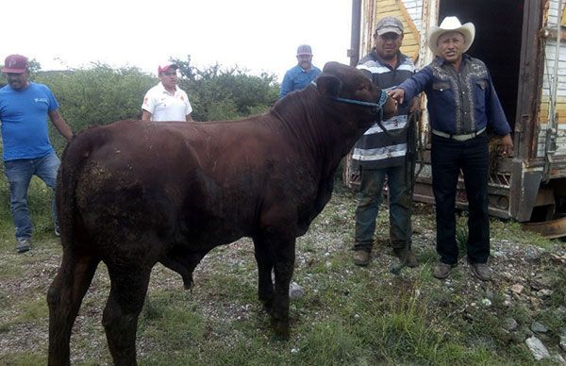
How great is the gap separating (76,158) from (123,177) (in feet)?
1.02

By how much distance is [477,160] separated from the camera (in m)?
4.74

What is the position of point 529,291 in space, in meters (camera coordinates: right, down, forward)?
(2.48, 1.10, 4.93)

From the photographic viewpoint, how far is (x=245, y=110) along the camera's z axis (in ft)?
50.7

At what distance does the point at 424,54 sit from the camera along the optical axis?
7.34 m

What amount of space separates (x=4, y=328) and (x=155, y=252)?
2.08 metres

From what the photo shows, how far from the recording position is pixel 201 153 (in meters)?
3.39

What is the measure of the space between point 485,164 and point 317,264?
2011 mm

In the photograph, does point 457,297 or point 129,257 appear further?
point 457,297

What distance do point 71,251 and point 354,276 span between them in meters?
2.87

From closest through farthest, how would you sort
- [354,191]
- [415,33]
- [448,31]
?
[448,31]
[415,33]
[354,191]

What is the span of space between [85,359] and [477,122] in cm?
400

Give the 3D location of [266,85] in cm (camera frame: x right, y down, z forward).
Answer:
(-55, -327, 1638)

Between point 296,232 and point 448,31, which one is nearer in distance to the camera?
point 296,232

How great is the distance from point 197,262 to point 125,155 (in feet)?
3.30

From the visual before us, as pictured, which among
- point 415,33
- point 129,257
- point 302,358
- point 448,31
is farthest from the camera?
point 415,33

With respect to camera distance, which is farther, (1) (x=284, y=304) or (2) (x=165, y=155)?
(1) (x=284, y=304)

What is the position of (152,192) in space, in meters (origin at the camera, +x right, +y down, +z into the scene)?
(-0.81, 0.06, 3.05)

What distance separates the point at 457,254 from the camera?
520 cm

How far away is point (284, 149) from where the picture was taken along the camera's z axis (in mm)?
3840

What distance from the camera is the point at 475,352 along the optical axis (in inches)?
154

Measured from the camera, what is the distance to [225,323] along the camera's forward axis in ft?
14.1

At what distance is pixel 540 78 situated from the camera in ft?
21.0
